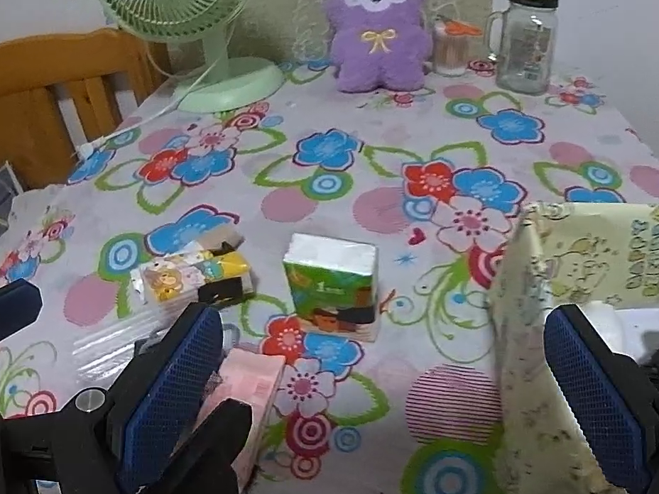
Q1. the box near 332,275, width
Use mm.
A1. 52 mm

Q2. depth check: the purple plush vs the box near 332,275, which is farther
A2. the purple plush

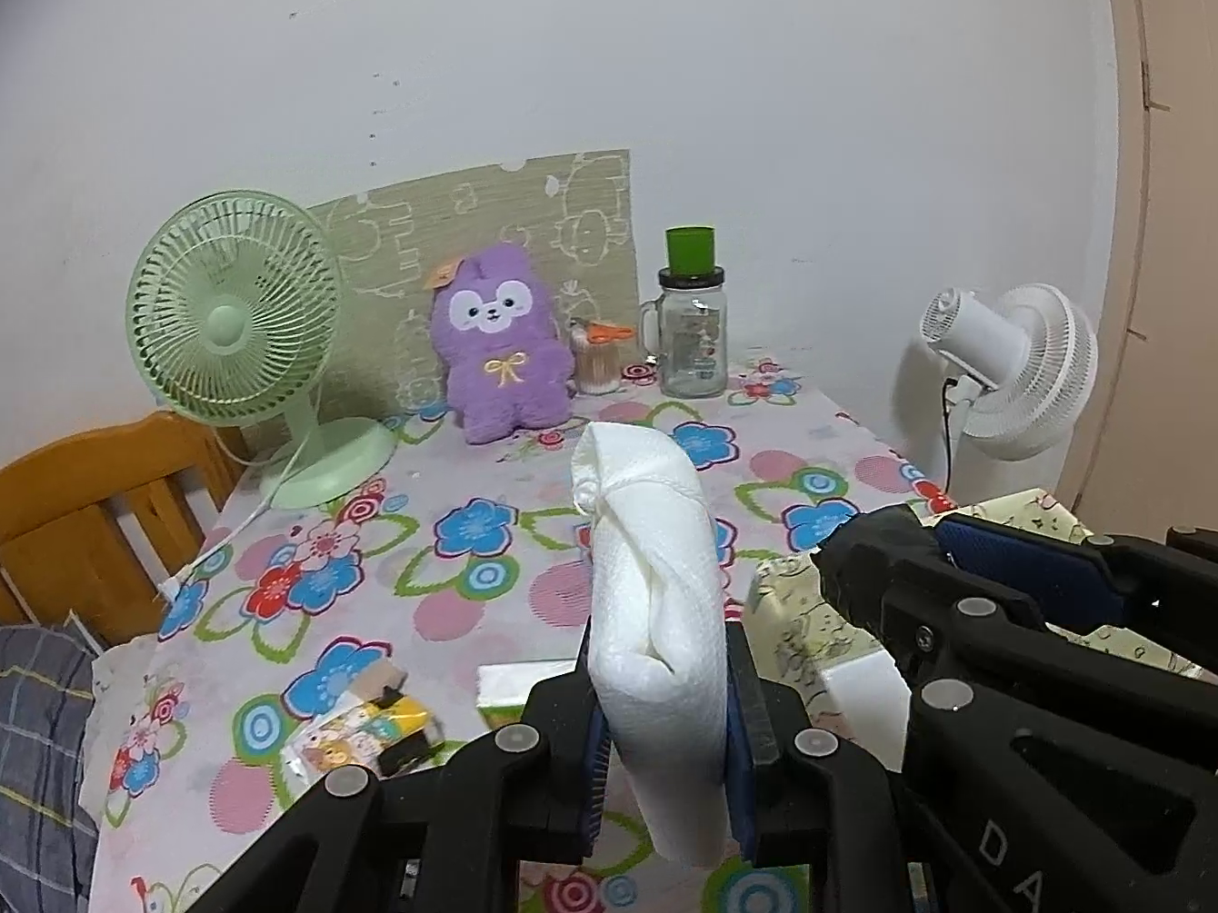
Q3. the white paper-towel wad, width
Use mm.
A3. 21 mm

Q4. depth check: the green lid vs the green desk fan, which is farther
A4. the green lid

